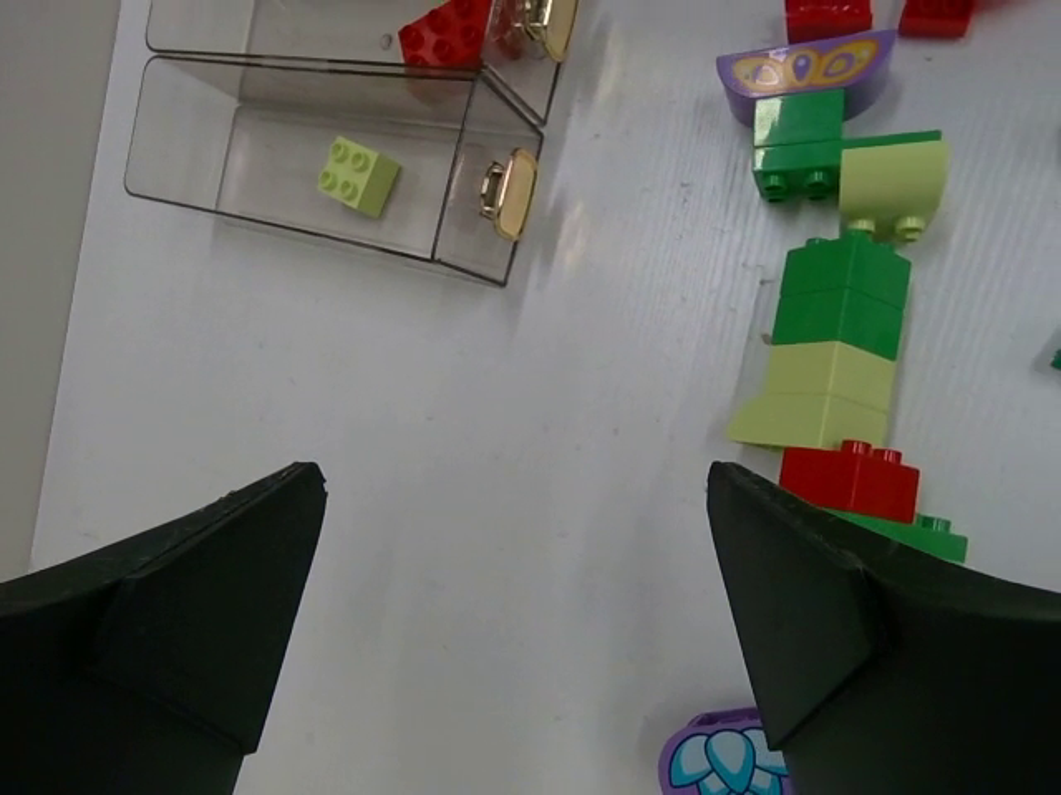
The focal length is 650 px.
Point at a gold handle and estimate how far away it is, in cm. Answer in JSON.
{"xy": [506, 191], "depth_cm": 28.1}
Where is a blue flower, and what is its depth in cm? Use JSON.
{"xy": [723, 762], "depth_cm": 24.8}
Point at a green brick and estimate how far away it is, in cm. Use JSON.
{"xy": [856, 264], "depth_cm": 22.4}
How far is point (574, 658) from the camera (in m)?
0.311
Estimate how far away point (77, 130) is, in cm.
45.3
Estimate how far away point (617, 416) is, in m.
0.303
